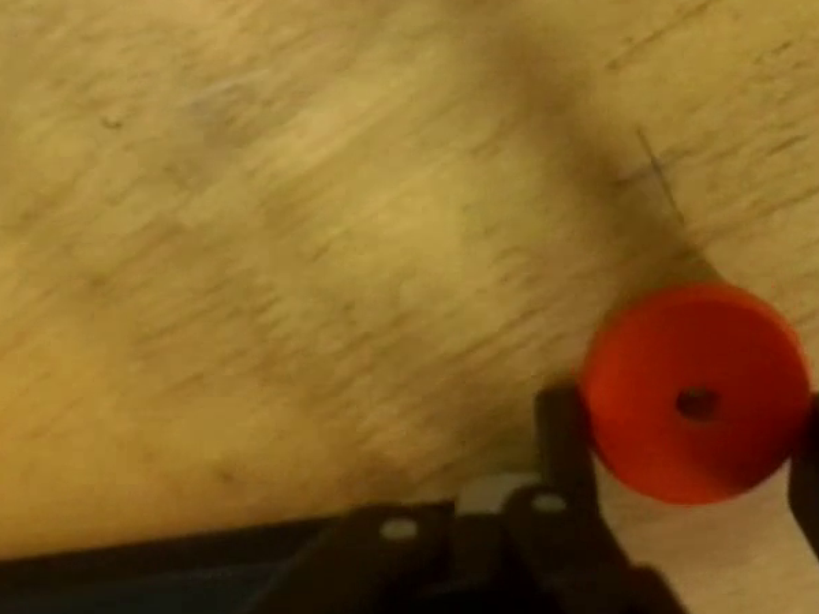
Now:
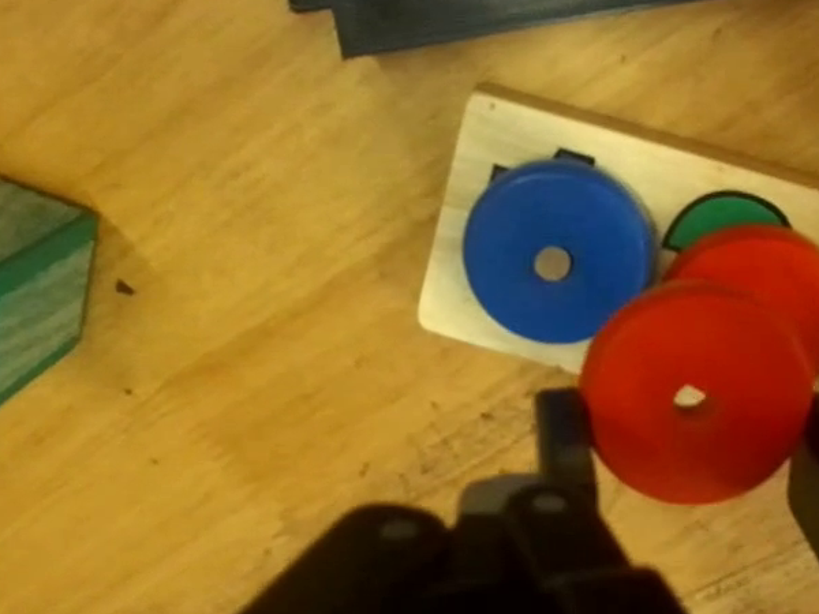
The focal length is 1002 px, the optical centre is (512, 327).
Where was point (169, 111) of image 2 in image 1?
out of view
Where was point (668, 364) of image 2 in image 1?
moved
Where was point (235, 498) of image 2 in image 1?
out of view
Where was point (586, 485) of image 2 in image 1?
on the gripper
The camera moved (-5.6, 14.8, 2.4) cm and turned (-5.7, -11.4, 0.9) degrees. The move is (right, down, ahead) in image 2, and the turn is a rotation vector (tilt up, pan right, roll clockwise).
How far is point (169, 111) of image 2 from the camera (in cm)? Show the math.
Match in image 1: out of view, so can't triangulate
Depth ≈ 21.9 cm
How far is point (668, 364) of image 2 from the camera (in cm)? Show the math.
Match in image 1: it moved, so can't triangulate
Depth ≈ 15.1 cm
